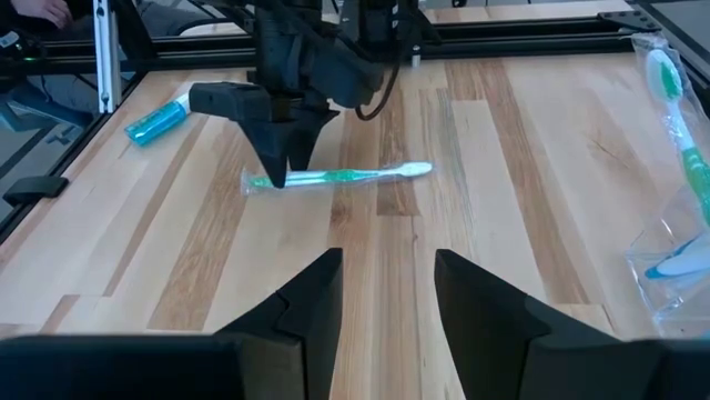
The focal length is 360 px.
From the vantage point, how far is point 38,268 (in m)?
0.33

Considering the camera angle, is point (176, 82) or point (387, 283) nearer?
point (387, 283)

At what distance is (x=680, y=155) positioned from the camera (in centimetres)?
22.8

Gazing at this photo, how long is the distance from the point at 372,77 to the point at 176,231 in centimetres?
23.1

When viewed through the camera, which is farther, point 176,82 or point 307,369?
point 176,82

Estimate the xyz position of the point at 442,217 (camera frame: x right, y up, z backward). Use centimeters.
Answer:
(8.0, -1.5, -33.1)

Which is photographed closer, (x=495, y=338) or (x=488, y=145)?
(x=495, y=338)

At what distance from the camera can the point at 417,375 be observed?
24.4 centimetres

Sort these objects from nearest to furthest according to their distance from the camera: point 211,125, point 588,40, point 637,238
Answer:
point 637,238 < point 211,125 < point 588,40

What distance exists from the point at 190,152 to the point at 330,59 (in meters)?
0.22

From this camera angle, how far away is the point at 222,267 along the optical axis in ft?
1.03

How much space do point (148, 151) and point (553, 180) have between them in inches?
17.67

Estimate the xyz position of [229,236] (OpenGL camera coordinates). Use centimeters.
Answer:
(-11.8, -3.3, -33.5)

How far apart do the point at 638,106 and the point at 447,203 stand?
0.913 feet

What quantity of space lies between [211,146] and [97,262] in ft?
0.56

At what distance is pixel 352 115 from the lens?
0.45 metres

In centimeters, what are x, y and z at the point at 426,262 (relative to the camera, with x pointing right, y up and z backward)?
(6.0, -5.2, -30.1)

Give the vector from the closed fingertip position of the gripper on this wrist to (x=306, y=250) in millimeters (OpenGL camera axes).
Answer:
(-53, -25, -209)

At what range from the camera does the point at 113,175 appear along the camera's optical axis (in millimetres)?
403

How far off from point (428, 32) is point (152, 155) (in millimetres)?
406

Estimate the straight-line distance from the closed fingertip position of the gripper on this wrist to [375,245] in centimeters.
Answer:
20.9

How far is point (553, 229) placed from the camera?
0.31 m

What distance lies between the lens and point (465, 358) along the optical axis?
82 millimetres

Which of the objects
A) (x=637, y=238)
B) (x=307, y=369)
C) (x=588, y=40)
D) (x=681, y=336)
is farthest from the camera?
(x=588, y=40)

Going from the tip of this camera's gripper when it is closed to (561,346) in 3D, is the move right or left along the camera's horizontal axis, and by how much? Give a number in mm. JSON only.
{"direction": "right", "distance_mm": 20}

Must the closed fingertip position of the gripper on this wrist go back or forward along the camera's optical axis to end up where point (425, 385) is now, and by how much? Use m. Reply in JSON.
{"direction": "forward", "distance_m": 0.131}

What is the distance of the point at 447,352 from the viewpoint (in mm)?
252
